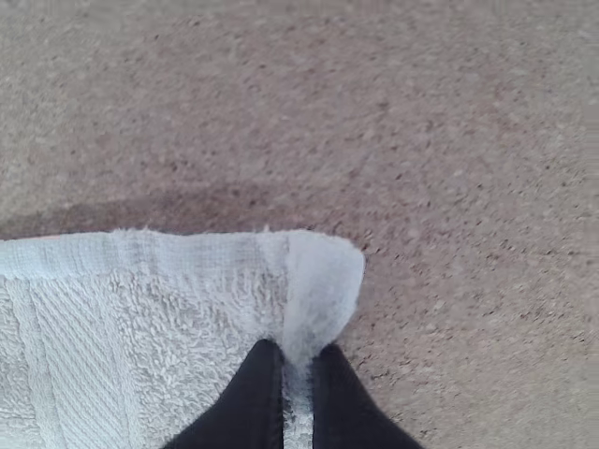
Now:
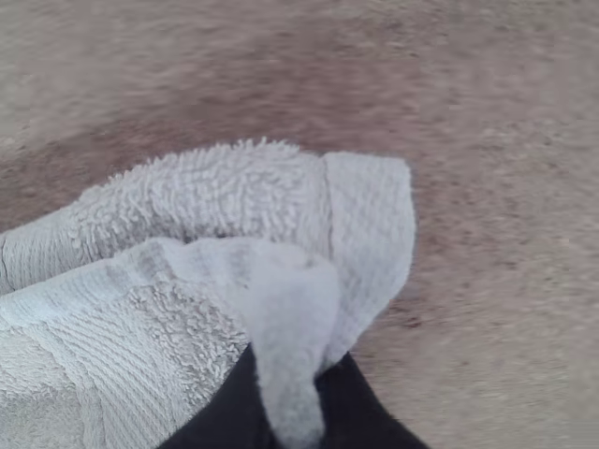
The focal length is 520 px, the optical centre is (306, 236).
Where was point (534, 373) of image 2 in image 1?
out of view
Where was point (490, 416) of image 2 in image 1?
out of view
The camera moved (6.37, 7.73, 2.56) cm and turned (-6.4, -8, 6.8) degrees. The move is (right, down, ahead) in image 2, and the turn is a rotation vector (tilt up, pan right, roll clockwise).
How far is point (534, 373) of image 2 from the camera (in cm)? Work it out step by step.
Match in image 1: out of view, so can't triangulate
Estimated depth: about 10.8 cm
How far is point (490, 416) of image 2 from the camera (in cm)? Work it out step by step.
Match in image 1: out of view, so can't triangulate
Estimated depth: about 11.2 cm
